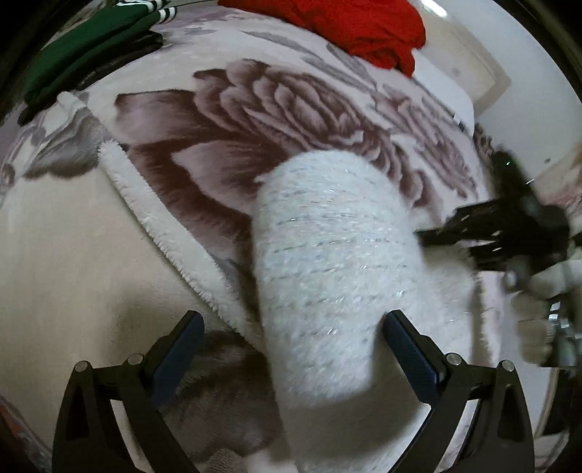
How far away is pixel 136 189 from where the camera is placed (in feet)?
0.470

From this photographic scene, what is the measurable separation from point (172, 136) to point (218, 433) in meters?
0.292

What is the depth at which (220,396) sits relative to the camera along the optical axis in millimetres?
146

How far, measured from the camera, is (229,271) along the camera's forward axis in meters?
0.180

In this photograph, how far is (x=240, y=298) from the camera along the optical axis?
171 millimetres

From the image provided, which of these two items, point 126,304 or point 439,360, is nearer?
point 439,360

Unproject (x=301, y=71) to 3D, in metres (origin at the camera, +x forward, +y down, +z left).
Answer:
(0.347, -0.357, -0.018)

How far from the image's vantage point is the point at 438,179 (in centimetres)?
42.2

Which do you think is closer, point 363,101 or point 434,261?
point 434,261

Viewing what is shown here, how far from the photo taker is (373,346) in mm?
113

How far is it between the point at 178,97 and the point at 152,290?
0.798 ft

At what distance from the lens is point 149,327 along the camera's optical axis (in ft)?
0.458

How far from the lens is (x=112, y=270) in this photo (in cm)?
13.9

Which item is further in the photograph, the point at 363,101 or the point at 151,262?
the point at 363,101

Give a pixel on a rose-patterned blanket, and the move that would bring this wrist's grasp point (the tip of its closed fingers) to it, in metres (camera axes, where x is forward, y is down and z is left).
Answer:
(254, 120), offset (0.115, -0.196, 0.048)

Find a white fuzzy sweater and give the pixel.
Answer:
(335, 262)

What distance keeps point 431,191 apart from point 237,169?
381mm

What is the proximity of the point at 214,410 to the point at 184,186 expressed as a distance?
198mm

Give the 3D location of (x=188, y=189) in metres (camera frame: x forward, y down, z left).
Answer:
(0.186, -0.056, 0.096)
